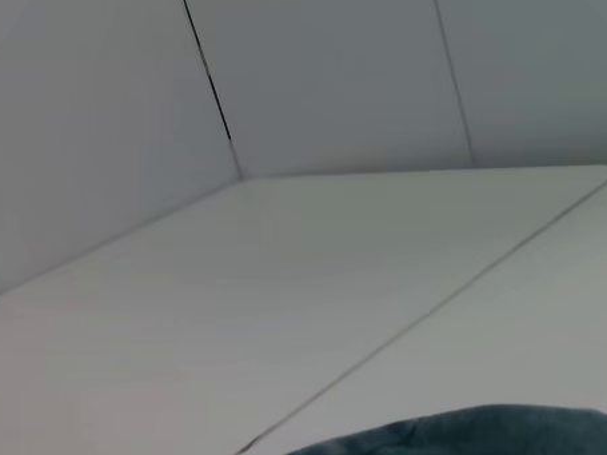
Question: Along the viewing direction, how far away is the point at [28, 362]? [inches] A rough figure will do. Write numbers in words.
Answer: Twenty-eight inches.

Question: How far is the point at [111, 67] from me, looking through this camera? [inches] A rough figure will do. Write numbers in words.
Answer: Thirty-nine inches.

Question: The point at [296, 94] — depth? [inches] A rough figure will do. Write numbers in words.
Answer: Thirty-nine inches.

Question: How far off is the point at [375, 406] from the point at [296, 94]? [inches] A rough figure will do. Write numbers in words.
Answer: Twenty-four inches.

